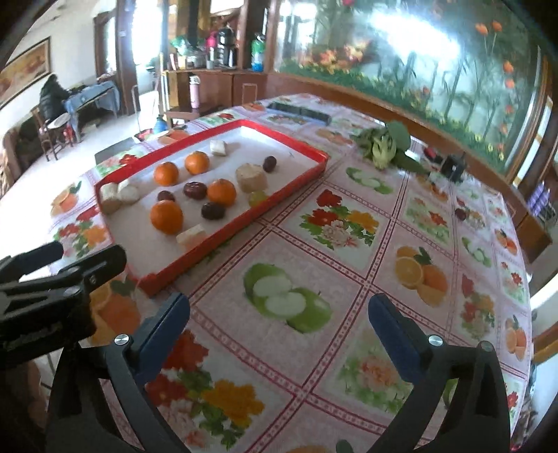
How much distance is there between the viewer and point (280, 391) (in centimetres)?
12.8

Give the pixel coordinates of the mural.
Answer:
(418,45)

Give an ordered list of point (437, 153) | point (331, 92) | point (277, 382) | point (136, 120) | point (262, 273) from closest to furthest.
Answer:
point (277, 382), point (262, 273), point (437, 153), point (331, 92), point (136, 120)

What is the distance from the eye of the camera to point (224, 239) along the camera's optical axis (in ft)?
0.670

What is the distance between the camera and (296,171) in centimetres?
31.0

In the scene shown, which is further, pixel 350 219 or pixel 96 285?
pixel 350 219

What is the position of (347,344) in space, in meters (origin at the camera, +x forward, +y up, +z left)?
(0.159, -0.096, -0.060)

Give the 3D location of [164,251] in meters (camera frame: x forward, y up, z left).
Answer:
(0.196, -0.020, 0.115)

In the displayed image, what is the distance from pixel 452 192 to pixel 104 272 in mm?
579

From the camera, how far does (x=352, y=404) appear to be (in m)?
0.122

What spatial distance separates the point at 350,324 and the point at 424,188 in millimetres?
326

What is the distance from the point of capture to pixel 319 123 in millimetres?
468

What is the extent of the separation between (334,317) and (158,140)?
1.341 ft

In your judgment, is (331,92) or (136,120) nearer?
(331,92)

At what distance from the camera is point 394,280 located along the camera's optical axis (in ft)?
0.673

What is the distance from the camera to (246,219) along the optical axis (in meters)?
0.212

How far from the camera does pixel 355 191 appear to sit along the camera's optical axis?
298 millimetres

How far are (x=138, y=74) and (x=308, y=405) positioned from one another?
4.749 m
